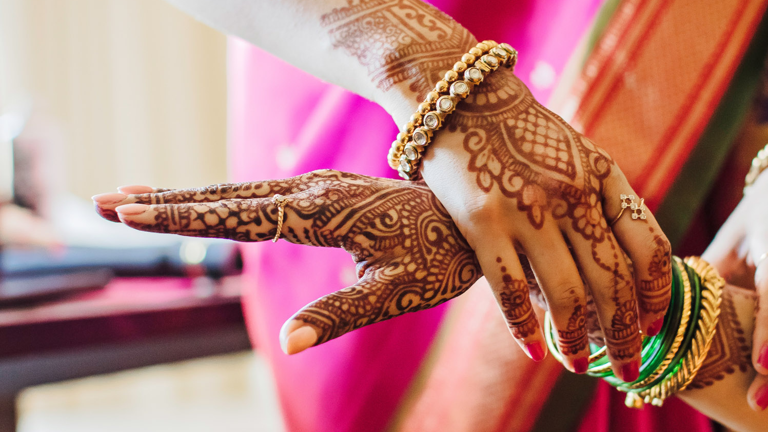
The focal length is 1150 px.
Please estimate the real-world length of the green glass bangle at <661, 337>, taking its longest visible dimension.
About 6.0 cm

